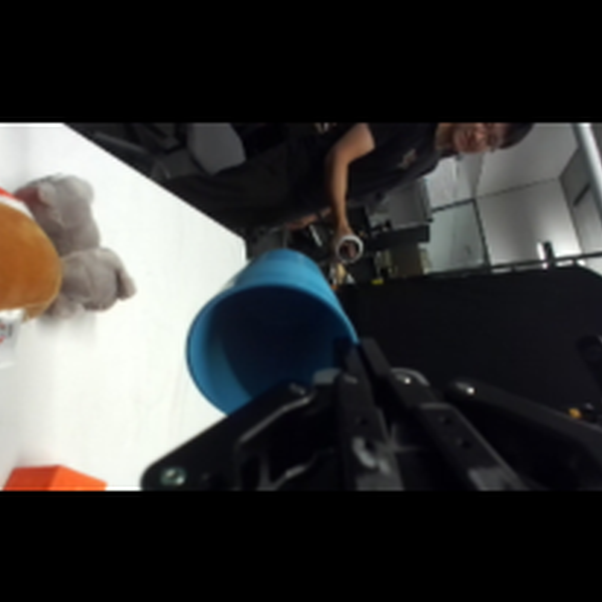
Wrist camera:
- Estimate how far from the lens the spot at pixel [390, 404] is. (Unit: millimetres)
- The camera sees the spot at pixel [390, 404] at a depth of 113 millimetres.
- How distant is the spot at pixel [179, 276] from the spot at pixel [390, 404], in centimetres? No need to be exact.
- The spot at pixel [390, 404] and the spot at pixel [179, 276] sit about 50 centimetres from each other.
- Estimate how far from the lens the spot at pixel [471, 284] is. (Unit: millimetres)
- Looking through the camera, the spot at pixel [471, 284] is about 1063 millimetres away.
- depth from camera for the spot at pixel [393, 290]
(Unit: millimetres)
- The spot at pixel [393, 290] has a depth from the camera of 1129 millimetres.
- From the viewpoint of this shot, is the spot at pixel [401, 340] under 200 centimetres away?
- Yes.
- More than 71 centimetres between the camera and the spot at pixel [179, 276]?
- No.
